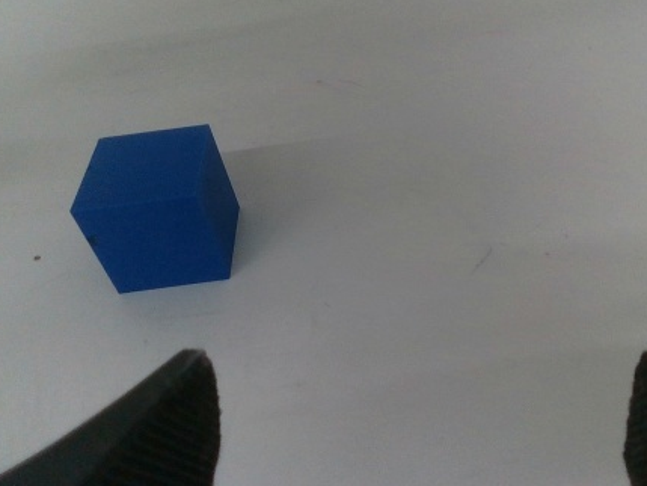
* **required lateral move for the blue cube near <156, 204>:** left
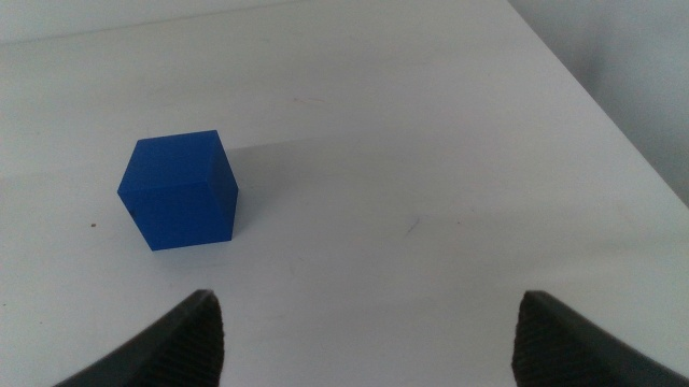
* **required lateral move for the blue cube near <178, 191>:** left
